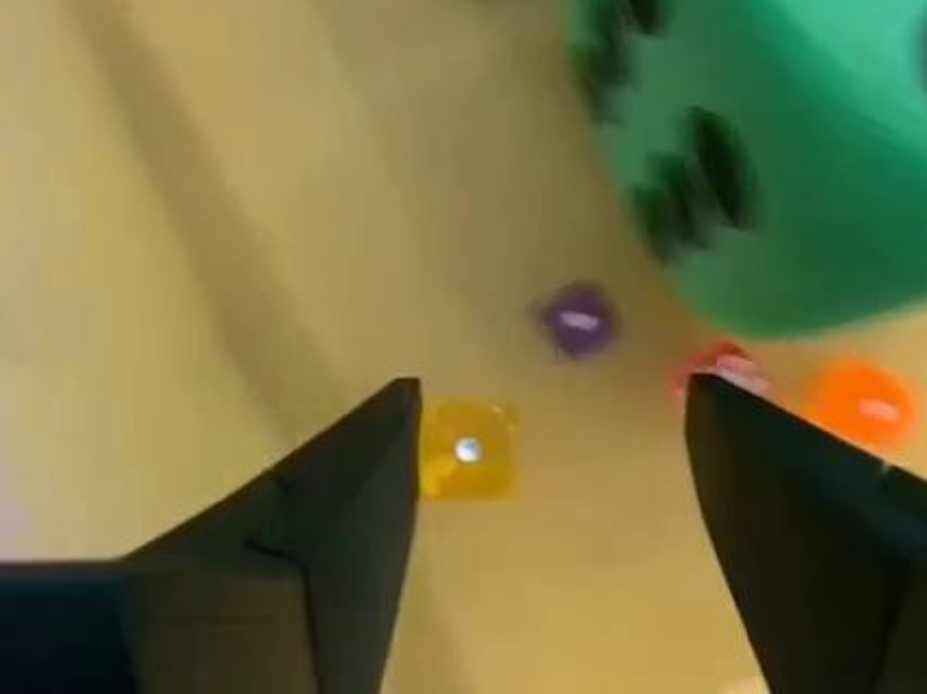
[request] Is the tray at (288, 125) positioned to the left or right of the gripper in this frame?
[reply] Left.
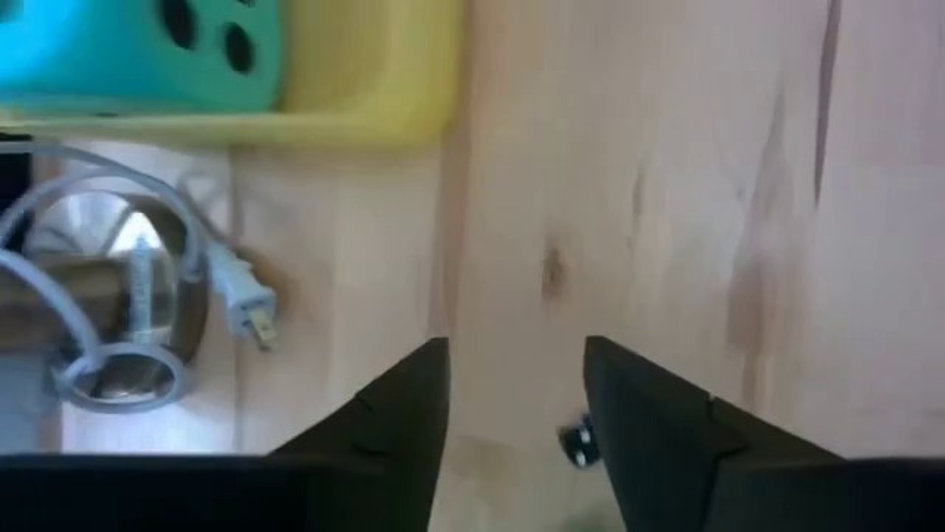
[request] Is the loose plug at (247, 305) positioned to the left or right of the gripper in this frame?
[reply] Left.
